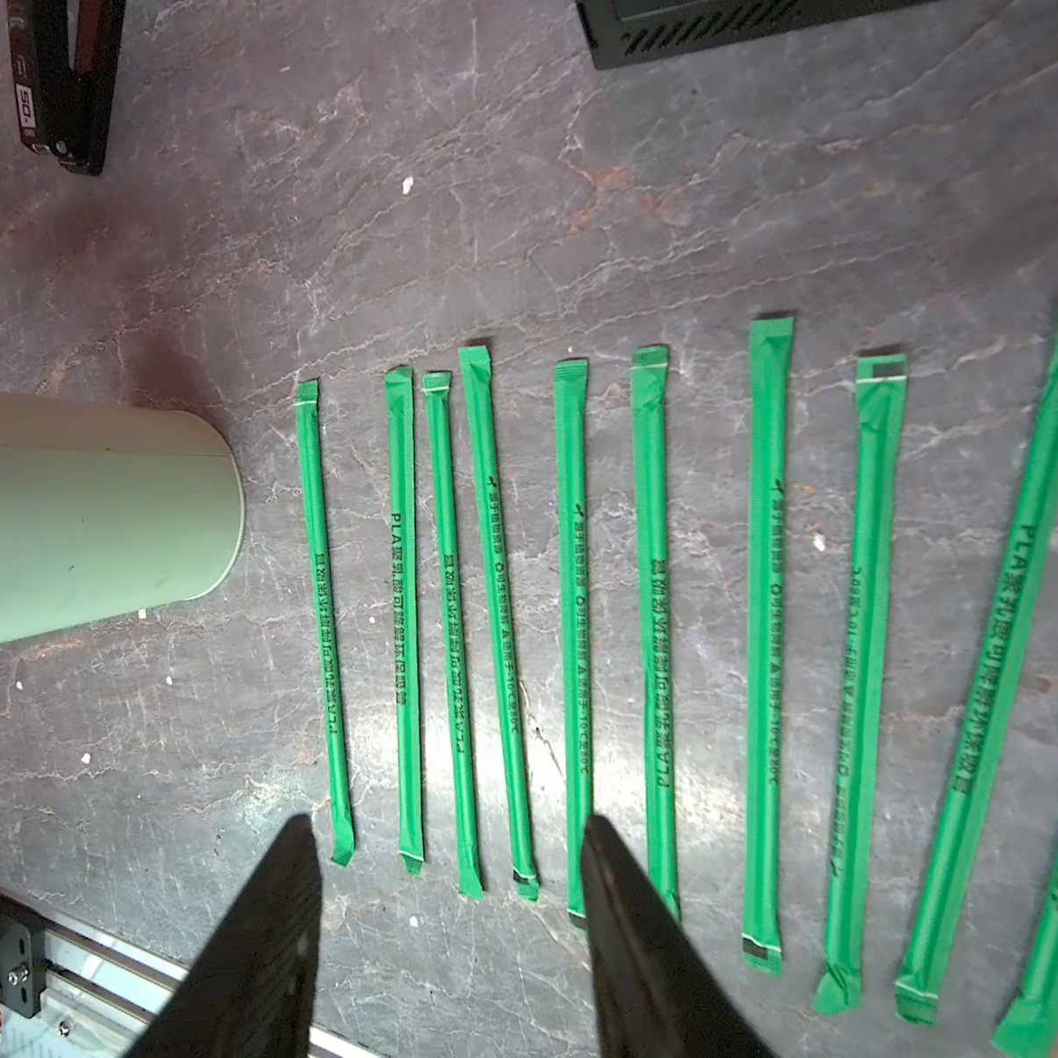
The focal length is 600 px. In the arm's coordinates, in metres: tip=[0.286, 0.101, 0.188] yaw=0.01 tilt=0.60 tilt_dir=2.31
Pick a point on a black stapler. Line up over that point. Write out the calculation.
Black stapler: pixel (61, 90)
Spot straight below the gripper: (627, 632)
Offset right in the picture ≈ -0.312 m
Offset up in the picture ≈ 0.270 m
Picture right, in the arm's axes = (cos(yaw), sin(yaw)) = (cos(0.01), sin(0.01)) = (1.000, 0.010)
Picture up, in the arm's axes = (-sin(yaw), cos(yaw)) = (-0.010, 1.000)
Move = offset right × picture right + offset up × picture up = -0.312 × (1.000, 0.010) + 0.270 × (-0.010, 1.000) = (-0.315, 0.267) m
New position = tip + move = (0.286, 0.101) + (-0.315, 0.267) = (-0.029, 0.368) m
Length of the move = √((-0.315)² + 0.267²) = 0.413 m
Already lined up (within 0.02 m)? 0.413 ≥ 0.02, so no
